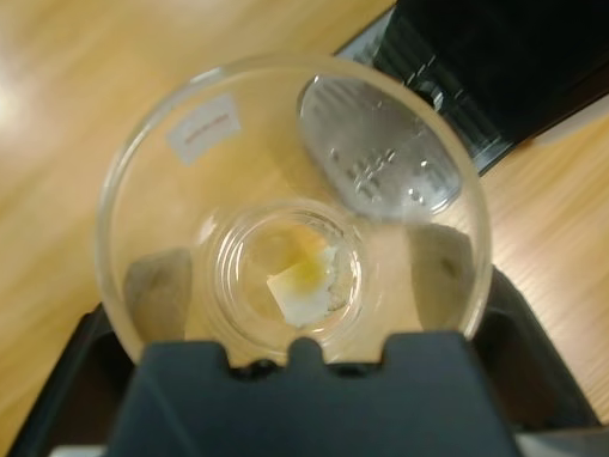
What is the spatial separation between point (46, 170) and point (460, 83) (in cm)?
20.7

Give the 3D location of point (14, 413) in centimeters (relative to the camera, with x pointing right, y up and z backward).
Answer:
(-14.9, -9.4, -16.8)

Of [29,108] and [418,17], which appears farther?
[29,108]

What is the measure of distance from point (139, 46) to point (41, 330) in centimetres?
15.6

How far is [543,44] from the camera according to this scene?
0.128m

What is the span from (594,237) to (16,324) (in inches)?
11.99

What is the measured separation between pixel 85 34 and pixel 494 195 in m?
0.230

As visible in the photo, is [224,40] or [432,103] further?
[224,40]

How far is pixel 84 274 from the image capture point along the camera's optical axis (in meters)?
0.178

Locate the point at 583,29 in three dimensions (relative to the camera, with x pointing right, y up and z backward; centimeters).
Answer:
(8.4, 6.0, -11.4)

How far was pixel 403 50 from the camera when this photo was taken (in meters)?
0.171

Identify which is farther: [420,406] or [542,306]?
[542,306]

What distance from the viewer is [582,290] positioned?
7.35 inches

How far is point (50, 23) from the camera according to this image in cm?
19.3

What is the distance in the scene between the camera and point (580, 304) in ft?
0.609

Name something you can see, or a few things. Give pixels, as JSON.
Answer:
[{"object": "glass", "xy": [292, 208]}]

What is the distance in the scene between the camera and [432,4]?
6.11 inches

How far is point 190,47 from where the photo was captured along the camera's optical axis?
0.194 metres
